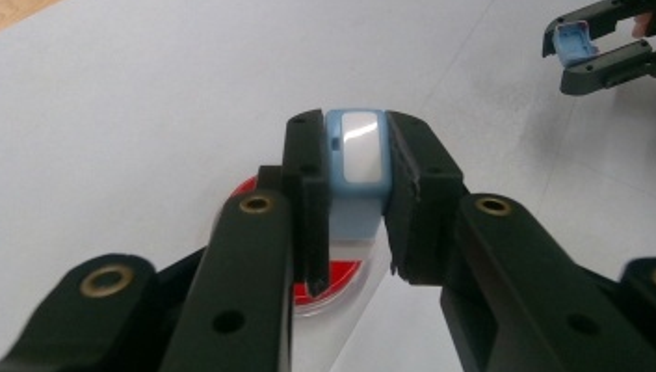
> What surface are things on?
They are on a plain white or light grey surface.
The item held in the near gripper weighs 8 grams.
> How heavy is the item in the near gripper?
8 grams
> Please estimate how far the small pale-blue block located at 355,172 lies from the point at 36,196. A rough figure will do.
around 0.20 meters
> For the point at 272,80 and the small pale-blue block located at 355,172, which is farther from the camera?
the point at 272,80
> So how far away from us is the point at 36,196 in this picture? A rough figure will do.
around 0.22 meters
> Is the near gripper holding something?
Yes, it is holding an object between its jaws.
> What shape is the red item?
Round, like a disc
